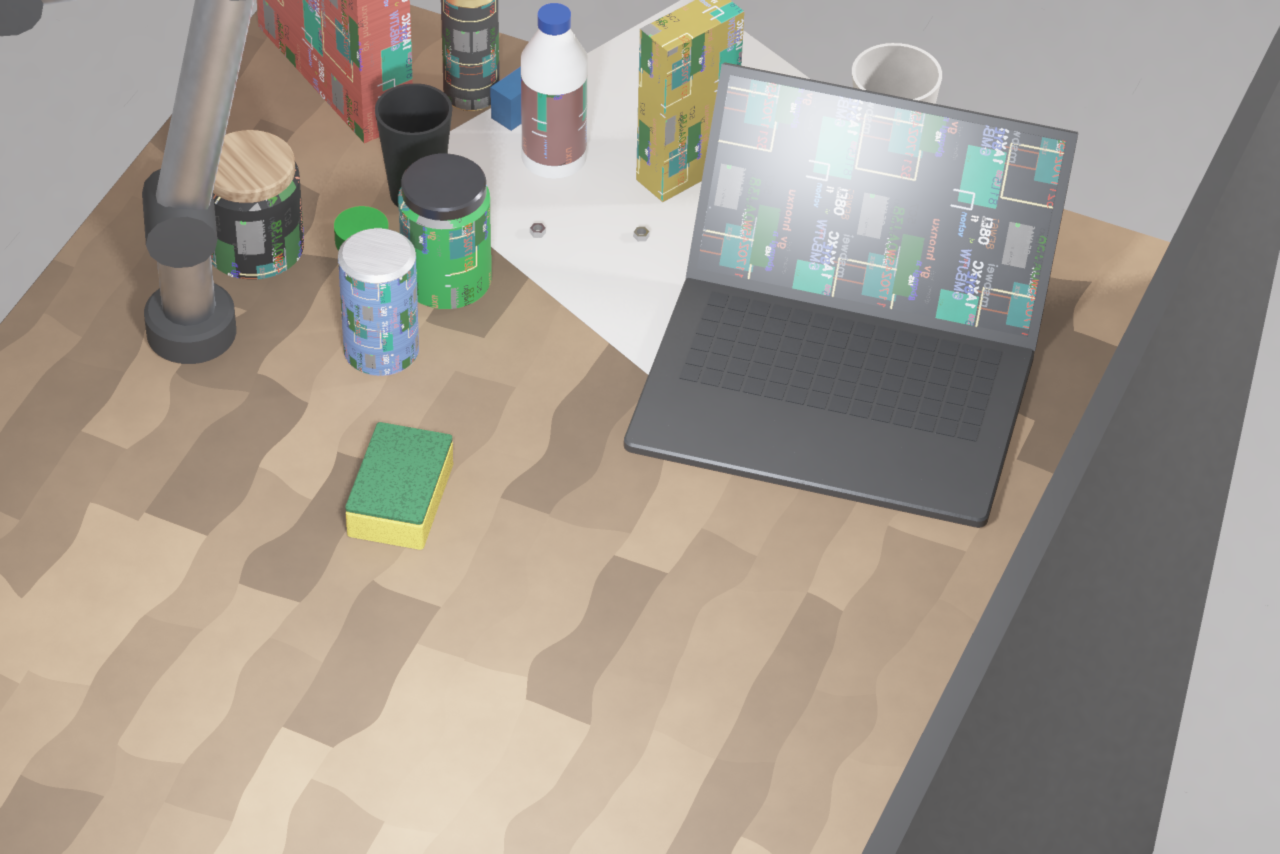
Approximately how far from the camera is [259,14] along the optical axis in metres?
3.38

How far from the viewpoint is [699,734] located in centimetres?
281.4

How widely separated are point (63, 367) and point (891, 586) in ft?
2.46

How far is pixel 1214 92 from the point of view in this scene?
469.6 cm

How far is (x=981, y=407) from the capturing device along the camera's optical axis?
304.7 centimetres

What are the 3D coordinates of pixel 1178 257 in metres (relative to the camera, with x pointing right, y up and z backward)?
(0.409, 0.129, -2.680)

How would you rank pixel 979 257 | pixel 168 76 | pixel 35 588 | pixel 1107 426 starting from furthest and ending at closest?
pixel 168 76, pixel 979 257, pixel 35 588, pixel 1107 426

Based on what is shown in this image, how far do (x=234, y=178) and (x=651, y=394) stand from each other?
1.351 feet

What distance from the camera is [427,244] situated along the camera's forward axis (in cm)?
307.3

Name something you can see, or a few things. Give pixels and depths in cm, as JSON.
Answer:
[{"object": "sponge", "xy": [399, 485], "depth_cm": 294.0}, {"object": "box", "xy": [682, 91], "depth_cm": 315.1}]

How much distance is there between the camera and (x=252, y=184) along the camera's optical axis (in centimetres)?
308.2

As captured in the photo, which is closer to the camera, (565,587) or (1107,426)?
(1107,426)

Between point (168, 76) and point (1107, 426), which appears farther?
point (168, 76)

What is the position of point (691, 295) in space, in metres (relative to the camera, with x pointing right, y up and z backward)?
(0.046, 0.117, -3.136)

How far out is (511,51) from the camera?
11.075 feet

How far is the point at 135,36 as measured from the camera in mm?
4732

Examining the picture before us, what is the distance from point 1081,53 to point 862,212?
171.7cm

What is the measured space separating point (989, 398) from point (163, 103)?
188.0 centimetres
